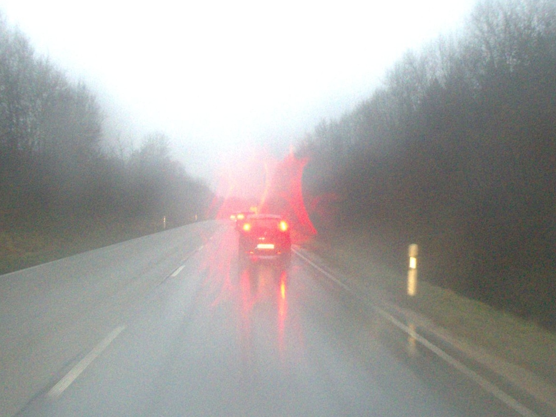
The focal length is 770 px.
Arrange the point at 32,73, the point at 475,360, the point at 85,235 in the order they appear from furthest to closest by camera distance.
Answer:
the point at 85,235 → the point at 32,73 → the point at 475,360

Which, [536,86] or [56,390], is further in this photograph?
[536,86]

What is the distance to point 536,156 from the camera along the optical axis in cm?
2311

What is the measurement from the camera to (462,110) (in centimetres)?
2878

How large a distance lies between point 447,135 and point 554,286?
41.6 ft

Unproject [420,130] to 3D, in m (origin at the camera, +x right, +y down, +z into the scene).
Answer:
(5.54, -2.89, 30.37)

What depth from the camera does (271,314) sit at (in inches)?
916

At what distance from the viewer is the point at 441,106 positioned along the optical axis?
30.8 metres

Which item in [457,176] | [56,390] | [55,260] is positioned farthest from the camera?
[457,176]

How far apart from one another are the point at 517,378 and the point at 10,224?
29.0 m

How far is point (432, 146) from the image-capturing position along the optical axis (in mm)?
30263

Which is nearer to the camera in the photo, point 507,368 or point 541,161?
point 507,368

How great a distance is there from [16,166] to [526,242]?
25.2 metres

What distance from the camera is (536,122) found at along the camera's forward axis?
22945mm

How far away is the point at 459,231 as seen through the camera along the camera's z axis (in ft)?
81.9

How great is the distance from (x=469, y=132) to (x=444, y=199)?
12.8 ft

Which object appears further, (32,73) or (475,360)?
(32,73)

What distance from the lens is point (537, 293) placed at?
19874 millimetres

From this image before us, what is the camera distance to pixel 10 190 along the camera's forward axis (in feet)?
116

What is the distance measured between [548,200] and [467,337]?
10521mm

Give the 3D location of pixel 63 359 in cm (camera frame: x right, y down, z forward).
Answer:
(-219, 147, 787)

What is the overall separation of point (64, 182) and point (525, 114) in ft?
96.6

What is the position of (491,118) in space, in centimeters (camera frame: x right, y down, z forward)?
(642, -259, 2353)
